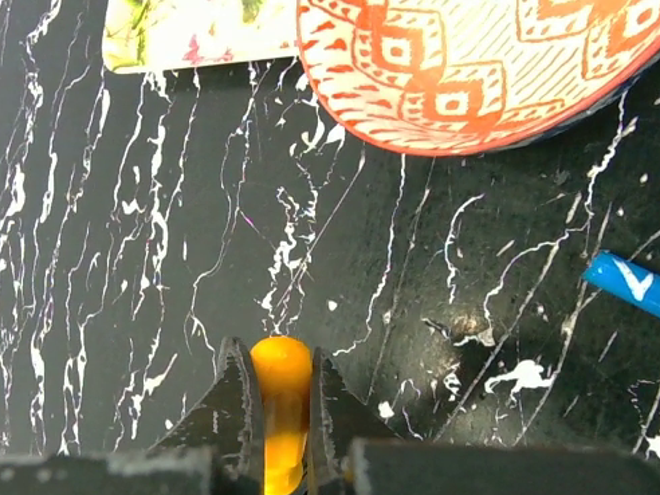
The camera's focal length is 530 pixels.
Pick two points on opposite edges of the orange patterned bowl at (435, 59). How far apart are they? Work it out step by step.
Physical span ≈ 9.6 cm
Edges: (302, 60), (651, 60)
Apparent span = 651 − 302 = 349 px
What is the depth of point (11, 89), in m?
0.44
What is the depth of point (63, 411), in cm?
35.9
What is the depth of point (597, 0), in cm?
15.6
